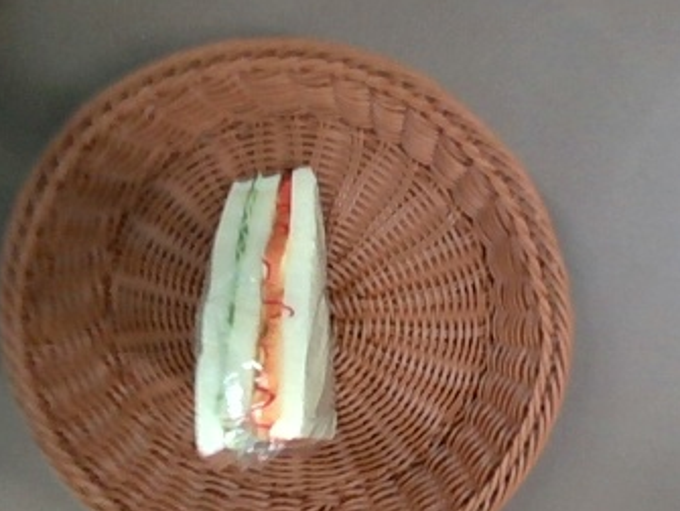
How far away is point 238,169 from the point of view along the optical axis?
43.7cm

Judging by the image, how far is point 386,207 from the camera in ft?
1.40

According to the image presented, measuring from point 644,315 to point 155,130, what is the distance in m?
0.28

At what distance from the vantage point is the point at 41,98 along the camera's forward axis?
46.4 cm

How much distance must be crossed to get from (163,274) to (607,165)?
254 millimetres

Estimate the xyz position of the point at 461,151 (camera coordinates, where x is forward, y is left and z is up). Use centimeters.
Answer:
(38.3, -6.0, 5.1)

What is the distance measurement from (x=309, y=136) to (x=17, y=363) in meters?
0.19

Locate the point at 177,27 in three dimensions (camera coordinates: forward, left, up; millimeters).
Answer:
(446, 86, 123)

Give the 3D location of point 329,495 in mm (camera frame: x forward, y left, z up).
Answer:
(467, 5, -143)

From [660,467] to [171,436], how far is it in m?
0.29

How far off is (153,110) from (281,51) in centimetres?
7.3

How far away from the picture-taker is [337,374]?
44.6cm

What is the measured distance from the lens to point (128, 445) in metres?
0.46

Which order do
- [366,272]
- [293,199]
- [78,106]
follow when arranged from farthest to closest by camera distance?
[78,106], [366,272], [293,199]

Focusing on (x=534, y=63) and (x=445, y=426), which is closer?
(x=534, y=63)

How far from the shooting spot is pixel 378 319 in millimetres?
435

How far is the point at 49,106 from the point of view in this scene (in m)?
0.46

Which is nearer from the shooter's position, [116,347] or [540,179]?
[540,179]

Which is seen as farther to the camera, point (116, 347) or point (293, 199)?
point (116, 347)

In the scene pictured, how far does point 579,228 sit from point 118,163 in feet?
0.81

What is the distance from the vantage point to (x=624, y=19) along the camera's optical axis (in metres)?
0.41

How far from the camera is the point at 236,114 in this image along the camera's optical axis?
1.396ft

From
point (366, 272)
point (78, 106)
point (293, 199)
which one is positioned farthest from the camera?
point (78, 106)
